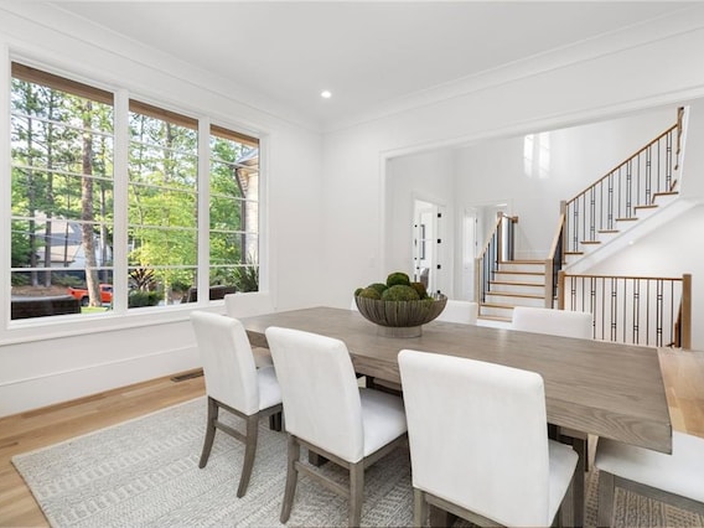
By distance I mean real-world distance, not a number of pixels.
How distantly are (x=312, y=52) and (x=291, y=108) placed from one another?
1261mm

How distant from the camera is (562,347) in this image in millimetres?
1640

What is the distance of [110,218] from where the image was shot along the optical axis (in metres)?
3.20

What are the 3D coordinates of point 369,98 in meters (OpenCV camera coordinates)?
(0.20, -1.81, 4.06)

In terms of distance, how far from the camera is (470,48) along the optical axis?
3064 mm

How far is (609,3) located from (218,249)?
383 cm

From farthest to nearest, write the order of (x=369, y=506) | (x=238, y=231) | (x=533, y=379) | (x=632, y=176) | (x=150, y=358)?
(x=632, y=176) → (x=238, y=231) → (x=150, y=358) → (x=369, y=506) → (x=533, y=379)

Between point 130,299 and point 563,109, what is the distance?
4.04m

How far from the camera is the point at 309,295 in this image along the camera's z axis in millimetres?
4802

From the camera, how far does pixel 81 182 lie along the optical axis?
305 cm

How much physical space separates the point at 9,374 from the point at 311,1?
327 centimetres

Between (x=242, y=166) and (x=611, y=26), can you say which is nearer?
(x=611, y=26)

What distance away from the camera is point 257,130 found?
4191mm

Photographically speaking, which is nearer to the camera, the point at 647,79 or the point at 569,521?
the point at 569,521

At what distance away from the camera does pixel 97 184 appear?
3.13 meters

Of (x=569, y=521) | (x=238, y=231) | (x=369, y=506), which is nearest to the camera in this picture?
(x=569, y=521)

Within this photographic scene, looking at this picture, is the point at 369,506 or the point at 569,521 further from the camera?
the point at 369,506

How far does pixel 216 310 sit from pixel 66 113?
2027 millimetres

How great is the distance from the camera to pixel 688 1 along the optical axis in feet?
7.82

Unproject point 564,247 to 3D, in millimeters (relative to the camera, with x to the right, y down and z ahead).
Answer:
(3686, -291, 6296)

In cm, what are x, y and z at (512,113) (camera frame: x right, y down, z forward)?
(147, -137, 333)

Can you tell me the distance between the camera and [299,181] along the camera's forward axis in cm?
463

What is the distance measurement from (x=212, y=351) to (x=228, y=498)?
666mm
